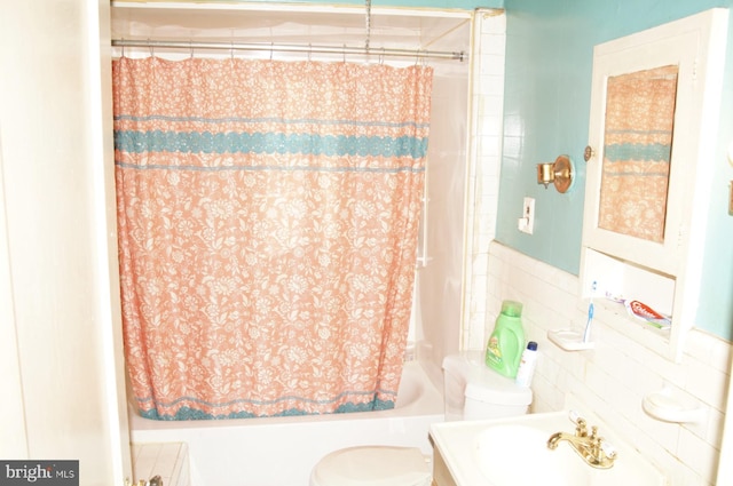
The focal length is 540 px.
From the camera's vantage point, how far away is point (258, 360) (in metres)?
2.62

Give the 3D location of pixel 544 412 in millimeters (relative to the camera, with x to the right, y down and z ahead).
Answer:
(658, 626, 1993)

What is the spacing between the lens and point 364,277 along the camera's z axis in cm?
260

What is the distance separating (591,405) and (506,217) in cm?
91

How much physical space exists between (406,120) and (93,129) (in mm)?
1753

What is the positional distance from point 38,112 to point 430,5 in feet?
6.59

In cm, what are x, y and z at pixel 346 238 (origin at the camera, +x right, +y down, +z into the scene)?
(-10, -2, 257)

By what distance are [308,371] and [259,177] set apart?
0.98m

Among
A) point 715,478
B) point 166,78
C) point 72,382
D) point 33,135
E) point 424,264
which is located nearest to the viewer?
point 33,135

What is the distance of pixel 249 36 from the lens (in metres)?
2.77

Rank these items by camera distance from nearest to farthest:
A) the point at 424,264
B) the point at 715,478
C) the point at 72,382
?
the point at 72,382 < the point at 715,478 < the point at 424,264

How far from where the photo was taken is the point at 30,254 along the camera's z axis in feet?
2.19

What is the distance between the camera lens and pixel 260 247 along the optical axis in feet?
8.23

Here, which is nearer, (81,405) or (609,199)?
(81,405)

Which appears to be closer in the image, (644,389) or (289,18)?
(644,389)

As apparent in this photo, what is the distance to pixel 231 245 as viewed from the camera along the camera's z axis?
2490mm

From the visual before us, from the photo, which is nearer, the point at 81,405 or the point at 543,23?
the point at 81,405

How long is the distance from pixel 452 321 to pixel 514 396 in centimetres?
74

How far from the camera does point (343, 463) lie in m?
2.14

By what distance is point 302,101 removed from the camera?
7.97 ft

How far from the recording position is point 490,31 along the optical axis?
7.74 feet

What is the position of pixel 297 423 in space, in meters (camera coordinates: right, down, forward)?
(-0.32, 0.85, 2.52)

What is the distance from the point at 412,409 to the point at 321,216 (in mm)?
1043
